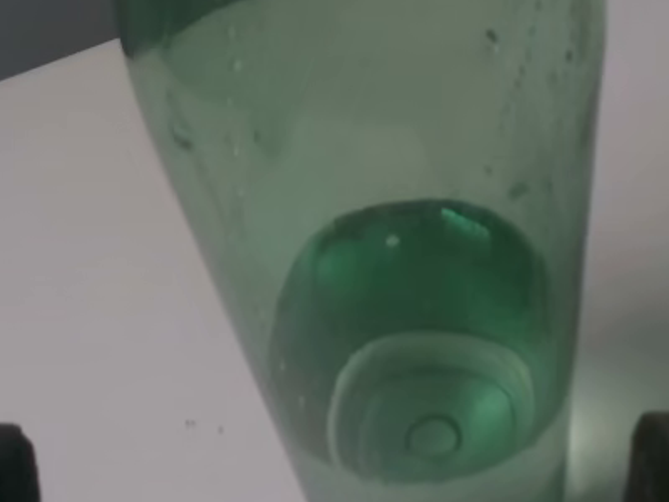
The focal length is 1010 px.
Distance from the surface at (614, 235) to the surface at (171, 253), in cm?
Answer: Approximately 14.0cm
Distance from the surface at (109, 355) to the surface at (34, 171), in cm?
Answer: Approximately 9.9cm
Distance from the surface at (643, 56) to the surface at (74, 230), in cm?
Answer: Approximately 20.7cm
What's the camera depth reading for the surface at (173, 300), in cm?
Answer: Approximately 32.2cm
What's the depth to the surface at (614, 235), in cm?
Answer: Approximately 30.9cm
